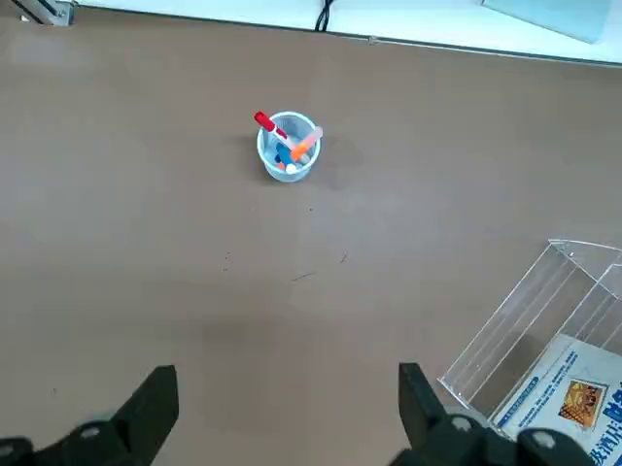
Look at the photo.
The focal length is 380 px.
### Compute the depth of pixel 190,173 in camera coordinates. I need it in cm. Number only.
63.1

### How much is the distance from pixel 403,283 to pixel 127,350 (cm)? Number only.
47.5

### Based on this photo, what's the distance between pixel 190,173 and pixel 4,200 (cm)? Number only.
31.0

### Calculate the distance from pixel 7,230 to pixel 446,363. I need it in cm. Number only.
76.8

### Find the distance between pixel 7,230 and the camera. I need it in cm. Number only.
61.7

